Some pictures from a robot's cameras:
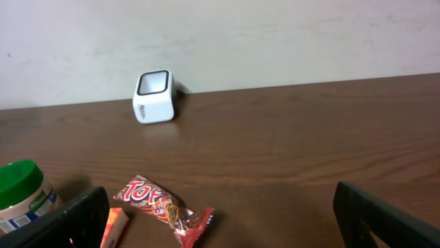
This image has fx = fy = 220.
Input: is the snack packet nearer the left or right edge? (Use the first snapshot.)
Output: Left.
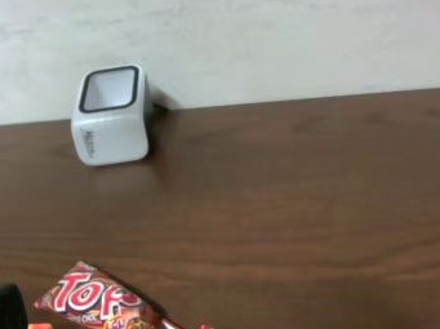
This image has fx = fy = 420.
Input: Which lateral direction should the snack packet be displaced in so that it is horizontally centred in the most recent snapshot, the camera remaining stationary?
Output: Right.
